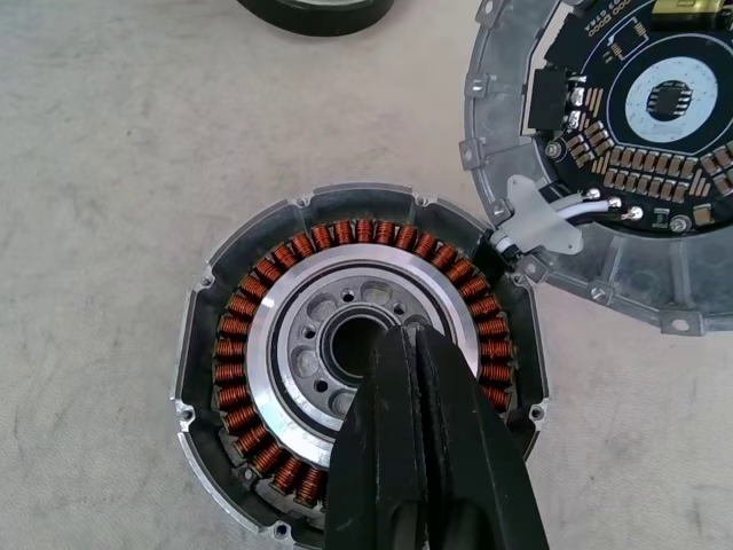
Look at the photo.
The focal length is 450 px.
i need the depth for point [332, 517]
5.7 centimetres
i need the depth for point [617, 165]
9.6 centimetres
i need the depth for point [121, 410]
12.8 centimetres
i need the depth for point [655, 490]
11.9 centimetres
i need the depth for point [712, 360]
13.4 centimetres
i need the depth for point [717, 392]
13.0 centimetres
